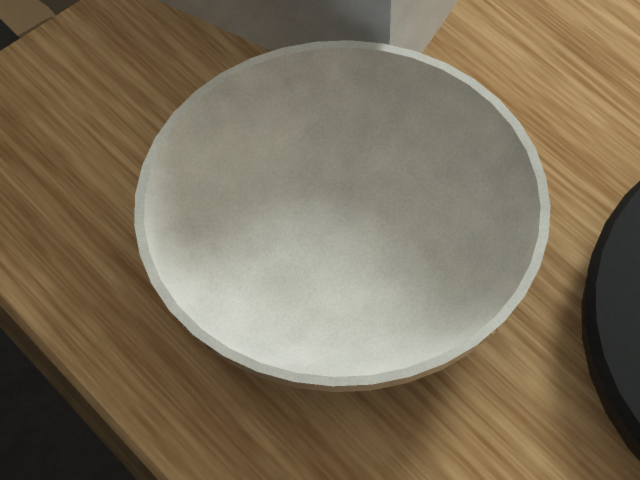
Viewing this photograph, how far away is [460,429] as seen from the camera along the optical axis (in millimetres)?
461

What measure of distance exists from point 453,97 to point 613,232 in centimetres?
6.8

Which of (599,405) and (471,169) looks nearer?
(599,405)

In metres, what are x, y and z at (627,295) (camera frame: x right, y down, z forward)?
(0.095, 0.017, 0.469)

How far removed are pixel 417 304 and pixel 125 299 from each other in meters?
0.093

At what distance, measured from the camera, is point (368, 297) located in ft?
1.580

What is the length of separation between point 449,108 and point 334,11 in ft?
0.164

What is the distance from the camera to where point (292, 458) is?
45.6 cm

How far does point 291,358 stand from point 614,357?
0.319 ft

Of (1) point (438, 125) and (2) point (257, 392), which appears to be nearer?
(2) point (257, 392)

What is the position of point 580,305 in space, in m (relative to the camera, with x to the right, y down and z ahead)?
(0.083, 0.021, 0.483)

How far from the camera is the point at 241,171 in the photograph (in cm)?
50.2

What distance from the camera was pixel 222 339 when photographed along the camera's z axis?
1.502 feet

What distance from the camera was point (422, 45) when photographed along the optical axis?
0.536 meters

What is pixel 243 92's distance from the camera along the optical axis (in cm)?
49.9

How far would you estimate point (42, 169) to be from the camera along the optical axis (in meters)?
0.515

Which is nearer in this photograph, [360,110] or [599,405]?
[599,405]

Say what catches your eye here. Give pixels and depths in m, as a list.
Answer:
- bowl [342, 215]: 0.498 m
